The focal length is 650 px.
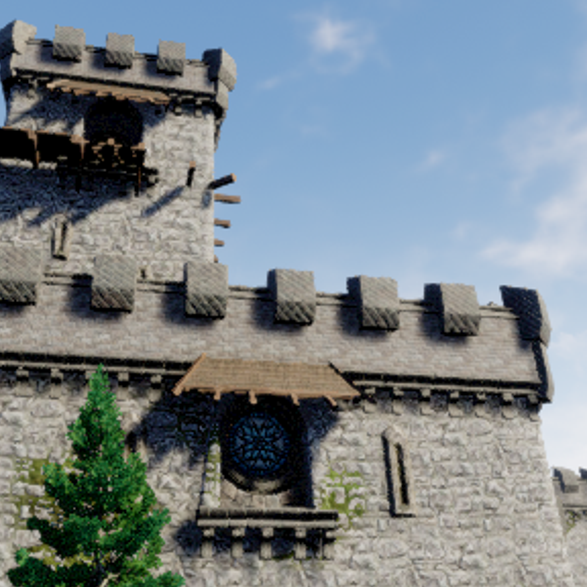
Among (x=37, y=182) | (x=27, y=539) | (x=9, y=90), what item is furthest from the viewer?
(x=9, y=90)

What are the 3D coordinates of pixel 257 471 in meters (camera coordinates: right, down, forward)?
(-1.23, 5.63, 20.89)

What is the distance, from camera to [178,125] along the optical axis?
31396 millimetres

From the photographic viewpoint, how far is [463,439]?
22.5 metres

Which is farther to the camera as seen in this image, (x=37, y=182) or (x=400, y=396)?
(x=37, y=182)

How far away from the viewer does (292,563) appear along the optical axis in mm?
19251

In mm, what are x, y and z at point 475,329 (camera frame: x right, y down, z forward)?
(6241, 1198, 23554)

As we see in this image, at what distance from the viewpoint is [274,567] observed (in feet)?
62.5

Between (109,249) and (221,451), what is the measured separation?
11.5 meters

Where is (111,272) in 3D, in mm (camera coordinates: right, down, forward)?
(-5913, -711, 20430)

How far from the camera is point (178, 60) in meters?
31.8

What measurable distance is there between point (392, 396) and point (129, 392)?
865cm

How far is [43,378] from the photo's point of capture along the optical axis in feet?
63.6

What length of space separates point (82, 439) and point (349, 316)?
1054 cm

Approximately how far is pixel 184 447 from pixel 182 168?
1522cm

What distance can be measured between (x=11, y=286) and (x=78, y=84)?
1456 centimetres

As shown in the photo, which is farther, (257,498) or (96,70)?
(96,70)

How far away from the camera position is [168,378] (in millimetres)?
20395

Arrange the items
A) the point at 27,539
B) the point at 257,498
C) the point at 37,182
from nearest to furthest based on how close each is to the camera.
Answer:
the point at 27,539
the point at 257,498
the point at 37,182

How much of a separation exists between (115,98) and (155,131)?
244cm

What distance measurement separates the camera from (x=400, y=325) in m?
23.2

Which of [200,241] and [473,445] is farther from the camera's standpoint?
[200,241]

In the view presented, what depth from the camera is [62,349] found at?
19.5 meters
